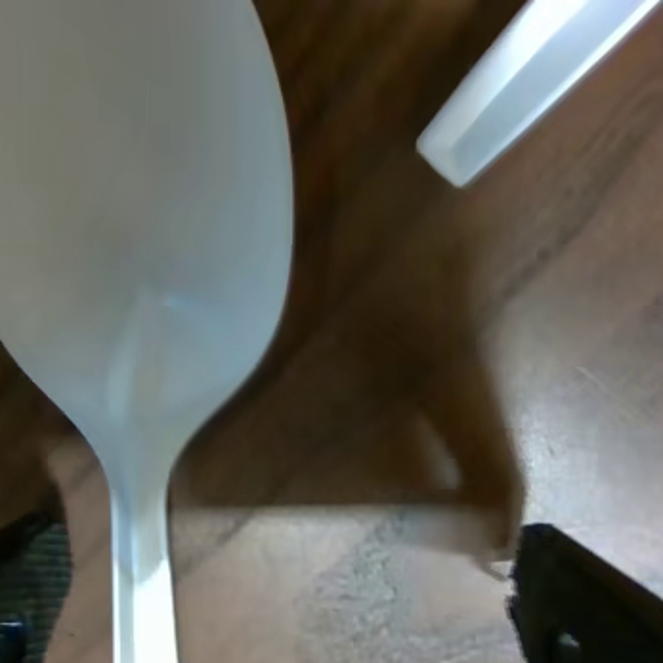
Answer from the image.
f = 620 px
fingers to the white spoon forward along the gripper's axis: 7 mm
distance from fingertips to the spoon handle: 29 mm
lateral correction for the white spoon: left: 20 mm
